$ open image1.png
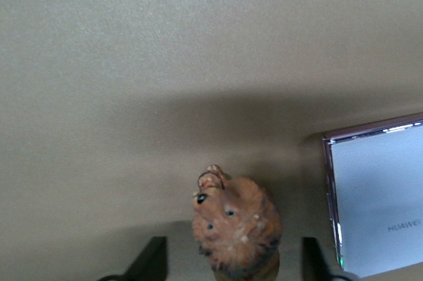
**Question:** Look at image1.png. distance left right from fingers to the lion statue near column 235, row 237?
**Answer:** Measured left/right from the fingertips, the lion statue near column 235, row 237 sits 0.4 cm right.

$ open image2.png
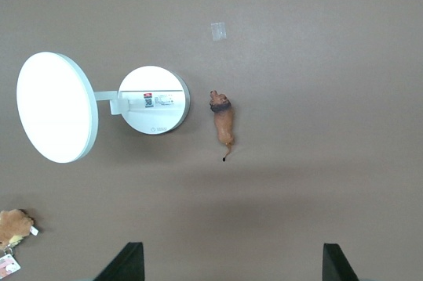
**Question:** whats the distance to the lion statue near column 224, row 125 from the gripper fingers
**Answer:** Measured at the fingertips, my distance to the lion statue near column 224, row 125 is 35.5 cm.

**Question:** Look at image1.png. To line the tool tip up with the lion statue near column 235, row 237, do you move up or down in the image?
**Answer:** In the camera picture, the jaws need to travel toward the lion statue near column 235, row 237 by going up.

